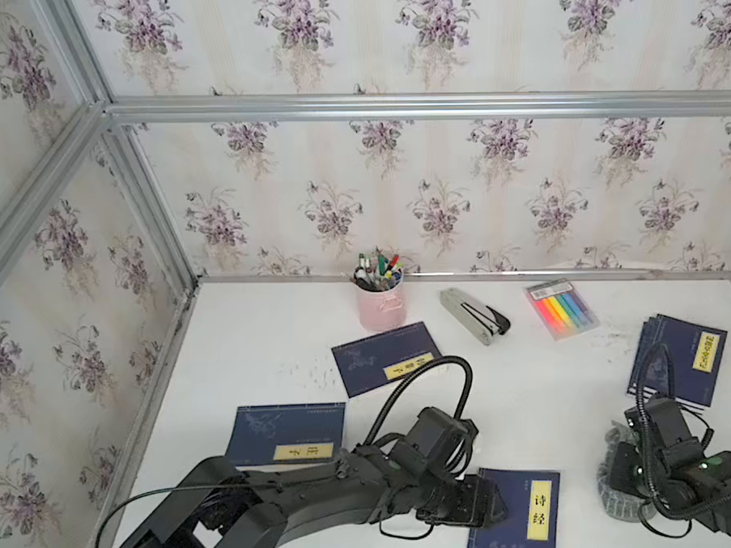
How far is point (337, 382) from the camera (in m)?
1.07
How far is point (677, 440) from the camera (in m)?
0.69
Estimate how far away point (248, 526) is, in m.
0.46
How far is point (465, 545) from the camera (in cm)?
87.5
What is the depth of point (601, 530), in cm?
89.6
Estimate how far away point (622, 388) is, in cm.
106.6
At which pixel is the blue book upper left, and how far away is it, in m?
(369, 363), 1.086 m
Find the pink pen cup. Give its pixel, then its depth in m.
(381, 313), 1.081 m
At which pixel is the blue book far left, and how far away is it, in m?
(269, 435), 0.984 m
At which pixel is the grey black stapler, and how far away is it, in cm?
(484, 328), 111.9 cm
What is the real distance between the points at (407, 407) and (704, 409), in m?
0.56
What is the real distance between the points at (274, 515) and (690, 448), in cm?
47.5
